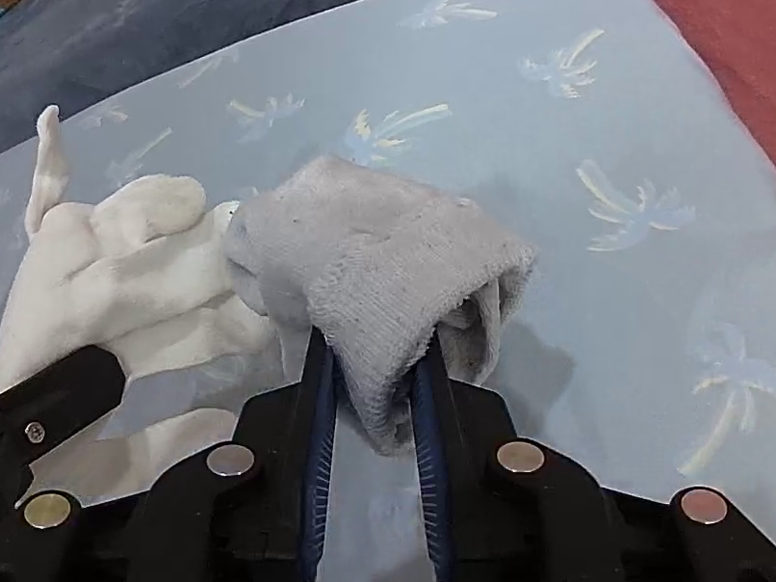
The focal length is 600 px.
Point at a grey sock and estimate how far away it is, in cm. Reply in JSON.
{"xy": [383, 261], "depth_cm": 11.2}
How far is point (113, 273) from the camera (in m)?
0.154
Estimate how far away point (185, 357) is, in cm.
15.8
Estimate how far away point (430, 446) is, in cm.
8.6
